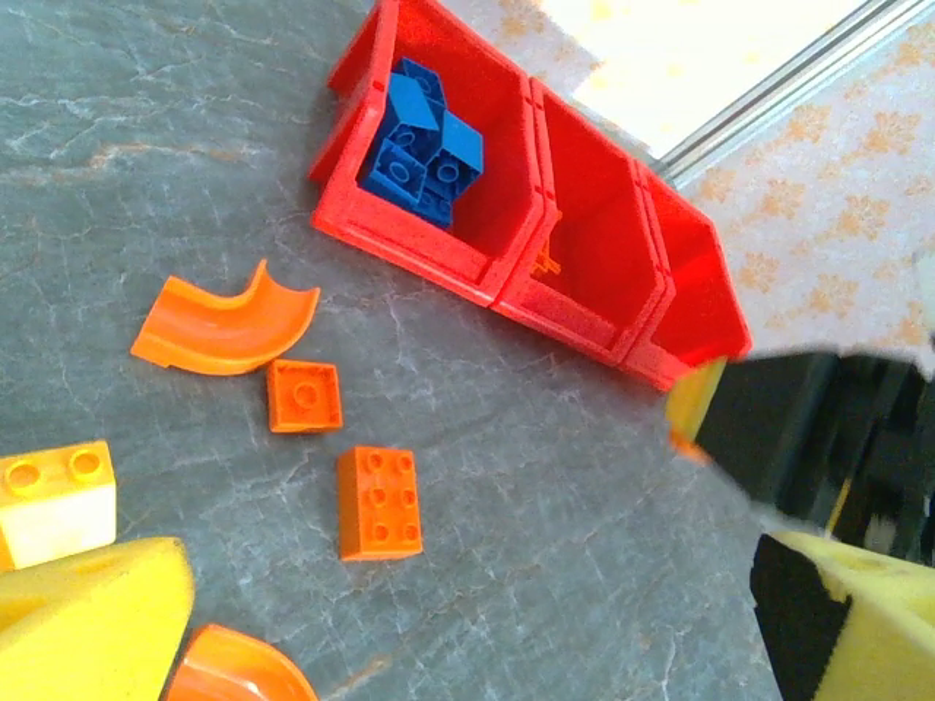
Prompt: If this photo were printed on thin paper and viewed through the back against a light, would the orange brick @ [380, 501] appear to the right or left of the pale yellow brick @ [56, 501]?
Response: left

Prompt: If this photo were flipped upside down, would the orange square appear below the pale yellow brick @ [56, 501]?
Response: yes

Prompt: Putting the orange arch and the orange brick @ [380, 501] in a lunchbox without changing their sideways order in the image, on which side does the orange brick @ [380, 501] end up: left or right?
Response: right

Prompt: Suppose a tracker confused the two and placed the orange square at the pale yellow brick @ [56, 501]'s location. In the image, is its error toward the left or right?
Response: left

Prompt: In image coordinates where y increases downward, which object has the bigger y value: the orange square or the pale yellow brick @ [56, 501]?
Response: the pale yellow brick

